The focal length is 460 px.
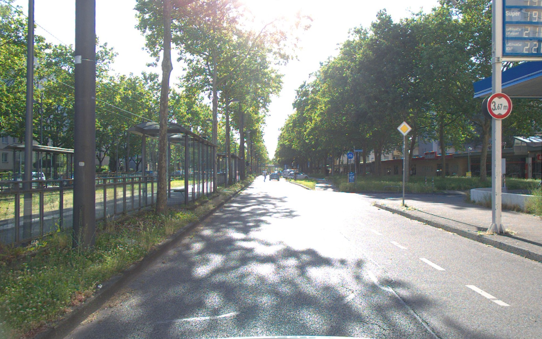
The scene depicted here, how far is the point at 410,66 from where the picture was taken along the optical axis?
124 ft

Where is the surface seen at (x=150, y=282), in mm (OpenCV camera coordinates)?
(-1752, 1544, 6409)

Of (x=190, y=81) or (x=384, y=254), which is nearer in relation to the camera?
(x=384, y=254)

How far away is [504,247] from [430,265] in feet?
9.02

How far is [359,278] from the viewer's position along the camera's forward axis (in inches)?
266

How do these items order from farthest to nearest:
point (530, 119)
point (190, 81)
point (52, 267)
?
point (530, 119) → point (190, 81) → point (52, 267)

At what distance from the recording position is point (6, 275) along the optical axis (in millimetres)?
5284

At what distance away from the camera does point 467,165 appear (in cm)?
7374

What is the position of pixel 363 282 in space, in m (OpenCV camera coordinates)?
(1.25, 1.56, 6.45)

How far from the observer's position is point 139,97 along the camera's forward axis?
167 ft

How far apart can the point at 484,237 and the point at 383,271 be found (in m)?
4.21

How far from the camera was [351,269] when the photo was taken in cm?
730

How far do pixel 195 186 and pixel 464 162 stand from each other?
217ft

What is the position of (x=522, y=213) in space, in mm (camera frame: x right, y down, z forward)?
(7963, 1428, 14723)

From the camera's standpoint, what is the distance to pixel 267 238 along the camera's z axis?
419 inches

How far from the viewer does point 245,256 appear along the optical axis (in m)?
8.31

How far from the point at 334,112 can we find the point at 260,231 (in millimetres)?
40974

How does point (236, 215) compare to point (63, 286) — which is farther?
point (236, 215)

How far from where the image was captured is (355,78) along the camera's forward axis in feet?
139

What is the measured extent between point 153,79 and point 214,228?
2069 inches

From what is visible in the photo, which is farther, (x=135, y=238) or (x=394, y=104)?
(x=394, y=104)

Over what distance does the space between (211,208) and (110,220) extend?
22.2ft

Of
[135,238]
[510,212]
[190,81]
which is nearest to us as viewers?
[135,238]
